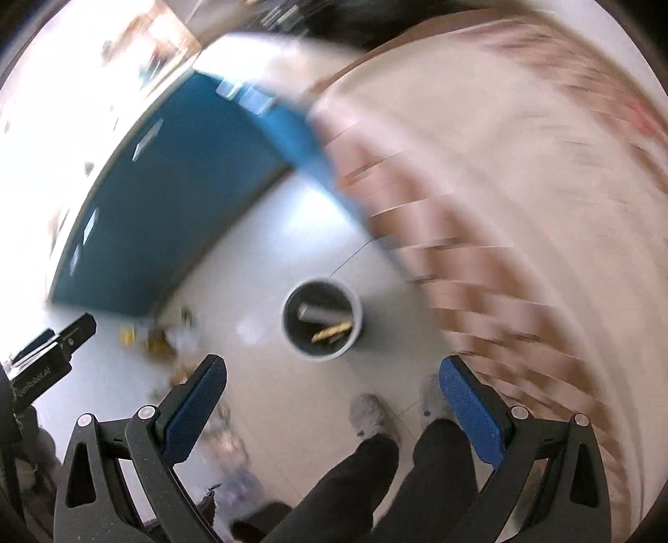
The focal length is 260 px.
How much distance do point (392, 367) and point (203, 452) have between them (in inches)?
37.19

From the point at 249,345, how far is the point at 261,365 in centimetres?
10.3

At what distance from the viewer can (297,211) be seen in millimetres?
1139

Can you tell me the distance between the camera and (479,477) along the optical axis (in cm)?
66.1

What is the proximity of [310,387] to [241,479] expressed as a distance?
580 mm

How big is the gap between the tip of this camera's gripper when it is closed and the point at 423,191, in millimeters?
161

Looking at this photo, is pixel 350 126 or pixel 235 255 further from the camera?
pixel 235 255

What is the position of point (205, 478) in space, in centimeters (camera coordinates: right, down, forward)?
(-55.7, 86.0, 80.0)

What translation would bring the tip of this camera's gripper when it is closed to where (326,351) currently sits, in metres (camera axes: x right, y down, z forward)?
(-0.018, 0.174, 0.639)

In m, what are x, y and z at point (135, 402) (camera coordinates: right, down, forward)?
(-0.868, 0.532, 0.815)

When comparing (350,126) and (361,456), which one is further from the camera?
(361,456)

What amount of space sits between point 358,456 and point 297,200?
40.90 inches

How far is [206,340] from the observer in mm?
1170

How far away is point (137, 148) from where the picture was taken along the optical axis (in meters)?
0.612

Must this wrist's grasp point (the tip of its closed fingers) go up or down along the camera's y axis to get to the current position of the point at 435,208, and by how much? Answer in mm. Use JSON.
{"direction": "up", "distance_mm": 102}

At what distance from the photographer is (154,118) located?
57.9 cm

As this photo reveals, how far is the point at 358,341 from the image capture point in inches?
36.82

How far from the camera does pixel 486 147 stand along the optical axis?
16.8 cm

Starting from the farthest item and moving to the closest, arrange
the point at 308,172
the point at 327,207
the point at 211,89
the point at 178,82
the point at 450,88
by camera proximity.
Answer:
the point at 327,207, the point at 308,172, the point at 211,89, the point at 178,82, the point at 450,88

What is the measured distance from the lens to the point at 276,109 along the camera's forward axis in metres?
0.437

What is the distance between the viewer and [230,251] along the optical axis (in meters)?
1.227

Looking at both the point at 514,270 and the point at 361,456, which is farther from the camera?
the point at 361,456

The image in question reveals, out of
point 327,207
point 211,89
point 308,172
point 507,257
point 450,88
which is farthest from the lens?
point 327,207

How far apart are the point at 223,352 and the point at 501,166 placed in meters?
1.232

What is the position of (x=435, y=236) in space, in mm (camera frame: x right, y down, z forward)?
(102, -45, 242)

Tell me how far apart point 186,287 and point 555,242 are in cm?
150.4

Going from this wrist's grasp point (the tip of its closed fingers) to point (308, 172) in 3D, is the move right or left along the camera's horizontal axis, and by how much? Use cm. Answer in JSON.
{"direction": "left", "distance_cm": 9.3}
